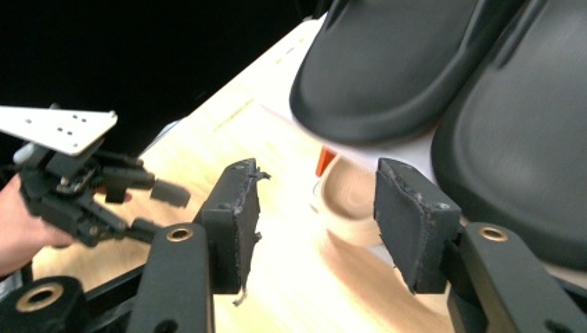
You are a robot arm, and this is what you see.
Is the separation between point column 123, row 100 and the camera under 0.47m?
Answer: No.
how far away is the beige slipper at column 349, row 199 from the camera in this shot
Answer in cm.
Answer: 28.7cm.
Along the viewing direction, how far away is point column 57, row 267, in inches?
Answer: 15.7in.
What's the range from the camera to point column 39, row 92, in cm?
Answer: 94.1cm.
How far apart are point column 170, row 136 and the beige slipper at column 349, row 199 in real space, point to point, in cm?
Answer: 32.9cm.
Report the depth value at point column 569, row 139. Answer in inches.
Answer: 5.2in.
